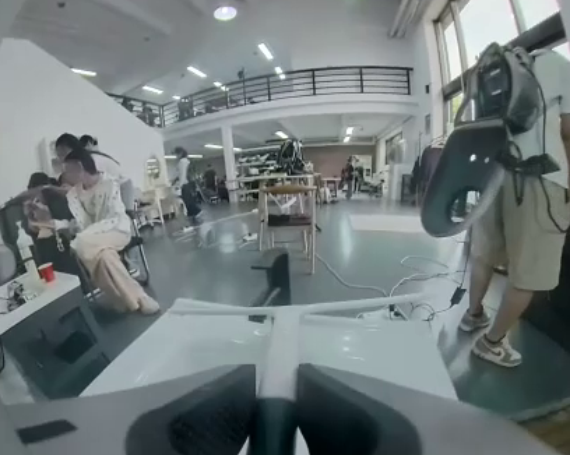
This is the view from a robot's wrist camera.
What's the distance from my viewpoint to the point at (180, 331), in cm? about 40.3 cm
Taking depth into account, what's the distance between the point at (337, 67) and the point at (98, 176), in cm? about 532.1 cm
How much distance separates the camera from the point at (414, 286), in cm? about 134.3 cm
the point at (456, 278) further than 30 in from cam yes
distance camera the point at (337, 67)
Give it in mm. about 4442 mm
